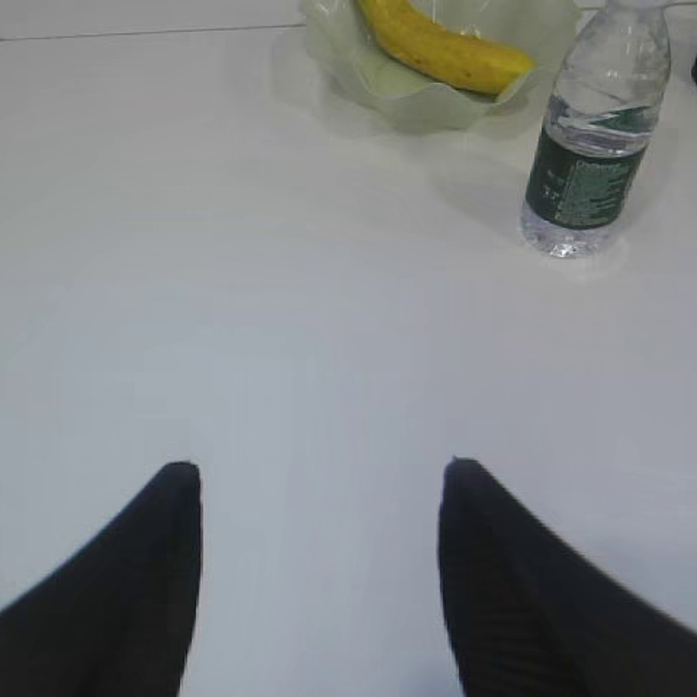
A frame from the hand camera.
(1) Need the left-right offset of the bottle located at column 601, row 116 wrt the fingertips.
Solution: For the bottle located at column 601, row 116: 153 mm right.
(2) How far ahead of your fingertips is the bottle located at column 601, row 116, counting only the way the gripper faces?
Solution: Around 299 mm forward.
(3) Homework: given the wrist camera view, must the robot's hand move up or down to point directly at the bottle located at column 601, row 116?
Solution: Up from the camera's view.
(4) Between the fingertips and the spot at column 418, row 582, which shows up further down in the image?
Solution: The spot at column 418, row 582 is further down in the image.
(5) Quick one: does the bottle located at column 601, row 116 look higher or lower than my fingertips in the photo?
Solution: The bottle located at column 601, row 116 is higher in the photo.
